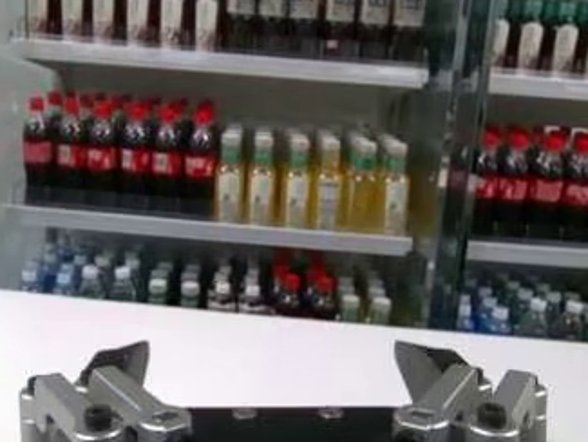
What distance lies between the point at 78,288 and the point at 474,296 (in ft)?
3.077

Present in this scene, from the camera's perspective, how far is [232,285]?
1382 mm

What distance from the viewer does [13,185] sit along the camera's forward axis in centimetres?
127.5

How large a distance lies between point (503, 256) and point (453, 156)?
26.9 cm

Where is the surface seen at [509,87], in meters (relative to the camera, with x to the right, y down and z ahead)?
(0.445, -0.277, 1.281)

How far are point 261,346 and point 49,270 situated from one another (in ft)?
3.136

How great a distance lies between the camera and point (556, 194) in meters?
1.342

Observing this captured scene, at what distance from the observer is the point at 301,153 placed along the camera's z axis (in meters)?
1.291

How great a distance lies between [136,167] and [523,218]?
85.2 cm

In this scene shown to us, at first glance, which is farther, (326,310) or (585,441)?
(326,310)

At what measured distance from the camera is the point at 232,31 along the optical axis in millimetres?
1258

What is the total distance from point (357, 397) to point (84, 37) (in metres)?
1.052

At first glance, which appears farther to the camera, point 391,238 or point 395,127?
point 395,127

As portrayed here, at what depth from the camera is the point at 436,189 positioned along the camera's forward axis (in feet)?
3.974

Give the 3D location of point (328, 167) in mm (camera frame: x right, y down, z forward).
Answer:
(71, -115, 1298)

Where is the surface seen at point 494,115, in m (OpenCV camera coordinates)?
(0.507, -0.270, 1.565)

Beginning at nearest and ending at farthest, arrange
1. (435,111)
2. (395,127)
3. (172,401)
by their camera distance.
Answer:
(172,401) < (435,111) < (395,127)

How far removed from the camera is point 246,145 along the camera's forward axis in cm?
135.0

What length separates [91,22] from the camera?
1237 mm

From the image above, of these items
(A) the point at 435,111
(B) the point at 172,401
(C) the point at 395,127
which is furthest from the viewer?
(C) the point at 395,127

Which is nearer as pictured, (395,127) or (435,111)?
(435,111)

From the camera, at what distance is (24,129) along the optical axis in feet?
4.117

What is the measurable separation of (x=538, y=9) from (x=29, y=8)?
1.076 meters
